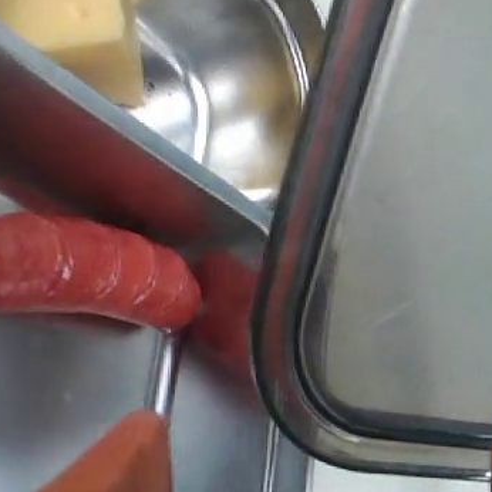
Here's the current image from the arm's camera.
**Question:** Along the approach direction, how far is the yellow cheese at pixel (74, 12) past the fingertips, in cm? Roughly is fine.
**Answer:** Something like 12 cm.

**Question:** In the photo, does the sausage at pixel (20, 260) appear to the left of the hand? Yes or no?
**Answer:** Yes.

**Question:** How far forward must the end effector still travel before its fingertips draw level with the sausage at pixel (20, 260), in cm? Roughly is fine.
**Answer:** 8 cm in the pointing direction.

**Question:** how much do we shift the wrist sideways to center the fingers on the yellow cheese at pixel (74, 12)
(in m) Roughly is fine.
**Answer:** Approximately 0.07 m to the left.

